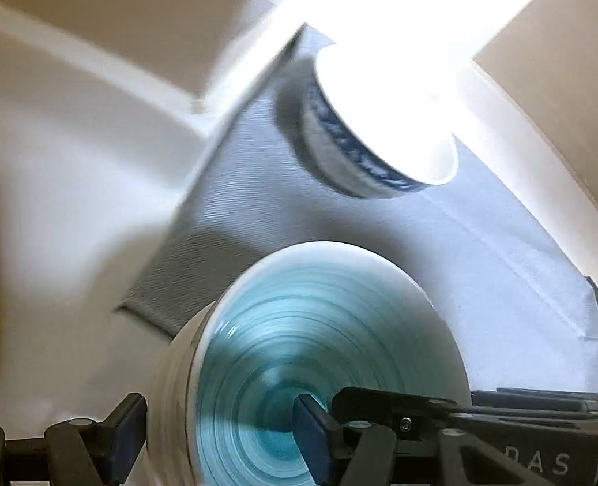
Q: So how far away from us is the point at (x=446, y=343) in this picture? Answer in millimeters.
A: 163 mm
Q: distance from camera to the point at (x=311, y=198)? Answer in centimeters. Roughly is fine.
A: 27 cm
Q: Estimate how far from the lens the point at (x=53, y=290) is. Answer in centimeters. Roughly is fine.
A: 17 cm
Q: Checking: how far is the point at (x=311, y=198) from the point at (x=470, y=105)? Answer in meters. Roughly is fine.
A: 0.36 m
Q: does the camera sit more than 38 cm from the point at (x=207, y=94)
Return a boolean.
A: false
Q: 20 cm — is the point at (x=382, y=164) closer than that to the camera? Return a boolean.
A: false
